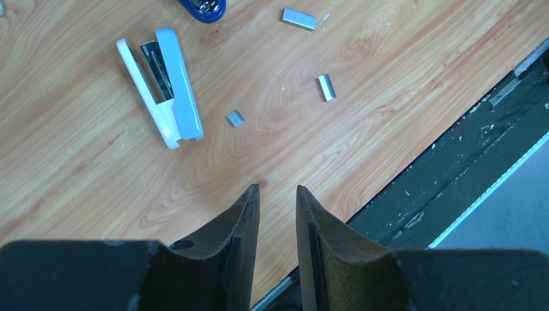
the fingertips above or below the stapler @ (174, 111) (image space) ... below
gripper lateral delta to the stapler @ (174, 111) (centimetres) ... left: 9.6
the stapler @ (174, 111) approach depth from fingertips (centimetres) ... 11.4
